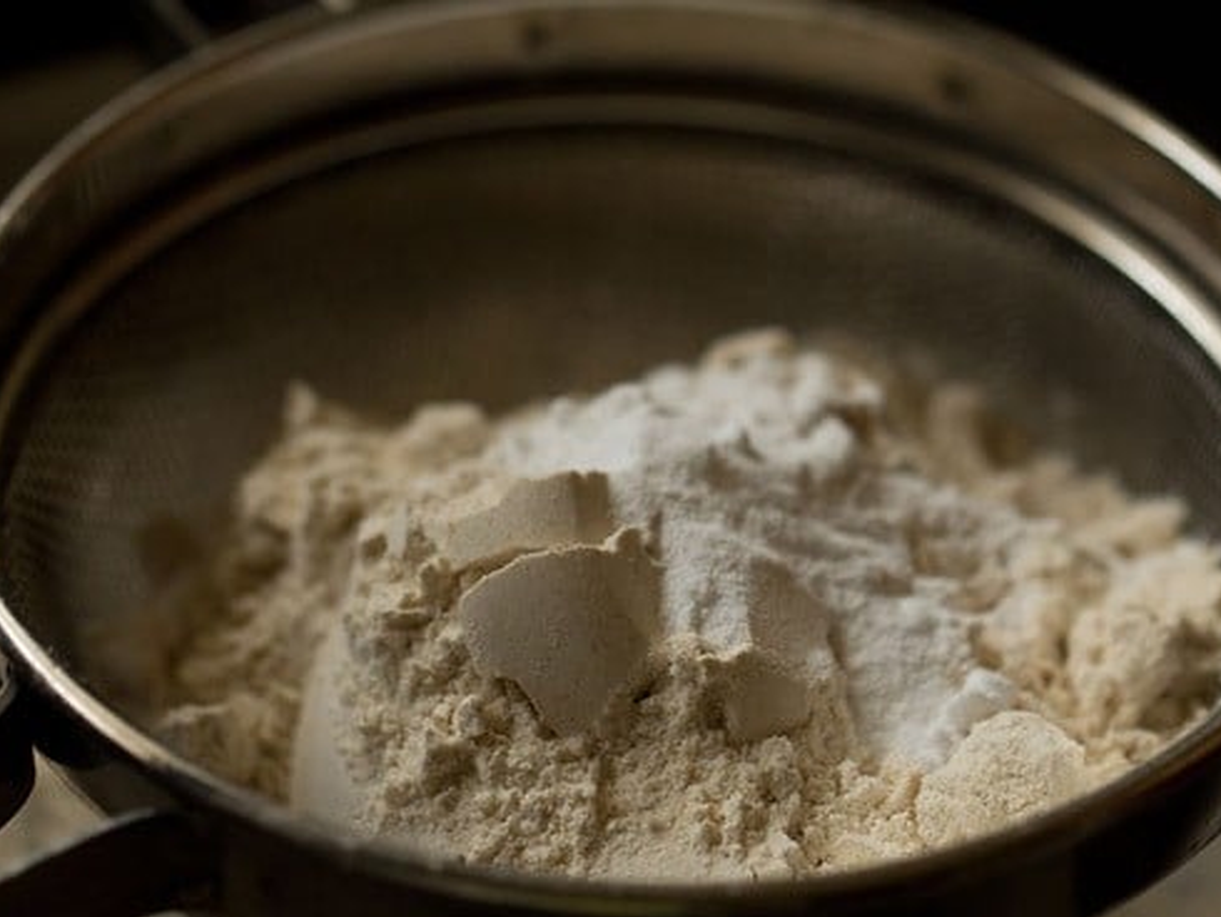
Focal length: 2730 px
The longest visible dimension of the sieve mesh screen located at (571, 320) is 17.5 centimetres.
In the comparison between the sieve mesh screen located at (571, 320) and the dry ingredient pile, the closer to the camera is the dry ingredient pile.
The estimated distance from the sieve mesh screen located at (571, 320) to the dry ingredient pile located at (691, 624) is 12.2 centimetres.
